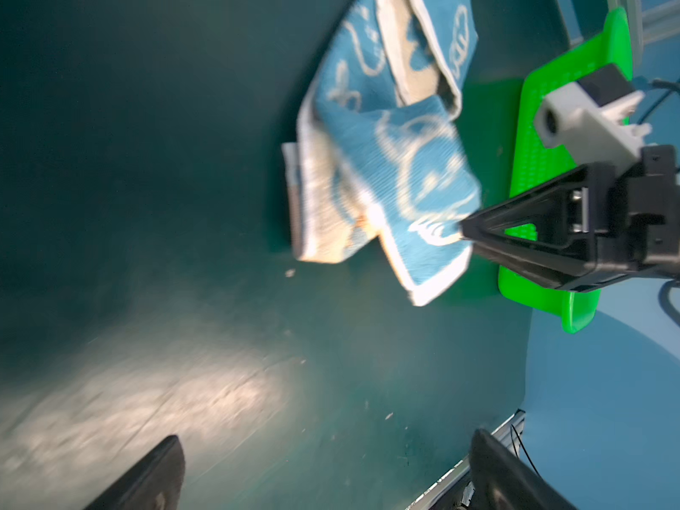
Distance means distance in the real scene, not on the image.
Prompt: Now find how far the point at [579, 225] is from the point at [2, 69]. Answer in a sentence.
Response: That's roughly 11.1 inches.

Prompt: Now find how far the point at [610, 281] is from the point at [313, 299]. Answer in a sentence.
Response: That's roughly 7.4 inches.

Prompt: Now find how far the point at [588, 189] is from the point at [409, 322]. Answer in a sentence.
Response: That's roughly 6.8 inches.

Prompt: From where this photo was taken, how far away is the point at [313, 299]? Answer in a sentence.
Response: The camera is 8.1 inches from the point at [313, 299].

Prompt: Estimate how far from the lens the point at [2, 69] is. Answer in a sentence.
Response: I'd estimate 3.7 inches.

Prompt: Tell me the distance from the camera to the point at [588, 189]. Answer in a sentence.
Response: The point at [588, 189] sits about 7.2 inches away.

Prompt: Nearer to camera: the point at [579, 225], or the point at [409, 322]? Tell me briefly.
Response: Looks like the point at [579, 225].

